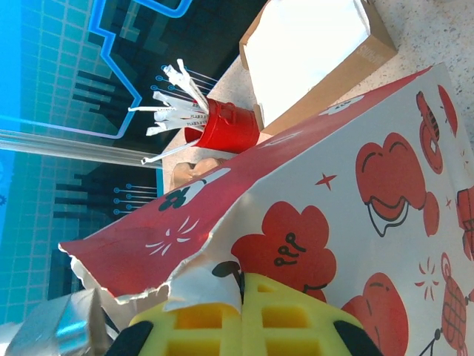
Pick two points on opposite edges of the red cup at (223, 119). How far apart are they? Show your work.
True span ~ 8.8 cm
Edge pixels: (218, 149), (227, 102)
Span in the image = sqrt((227 - 218)**2 + (149 - 102)**2) = 48 px
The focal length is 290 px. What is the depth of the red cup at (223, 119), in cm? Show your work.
Depth = focal length * true span / span in the image = 290 * 8.8 / 48 = 53.2 cm
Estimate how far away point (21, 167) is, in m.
0.81
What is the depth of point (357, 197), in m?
0.13
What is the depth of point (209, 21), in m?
0.59
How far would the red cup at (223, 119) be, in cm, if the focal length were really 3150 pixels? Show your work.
Depth = focal length * true span / span in the image = 3150 * 8.8 / 48 = 577.5 cm
